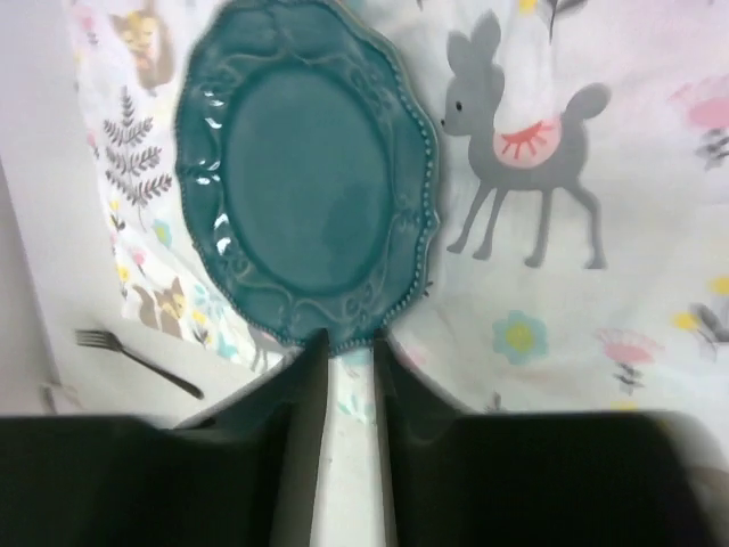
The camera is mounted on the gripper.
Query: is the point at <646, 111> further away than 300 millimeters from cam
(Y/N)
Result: N
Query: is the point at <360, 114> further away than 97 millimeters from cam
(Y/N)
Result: Y
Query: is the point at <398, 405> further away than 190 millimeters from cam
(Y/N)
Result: N
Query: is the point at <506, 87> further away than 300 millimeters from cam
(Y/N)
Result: N
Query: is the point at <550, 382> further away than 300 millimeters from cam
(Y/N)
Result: N
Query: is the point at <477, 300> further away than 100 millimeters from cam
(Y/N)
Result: Y
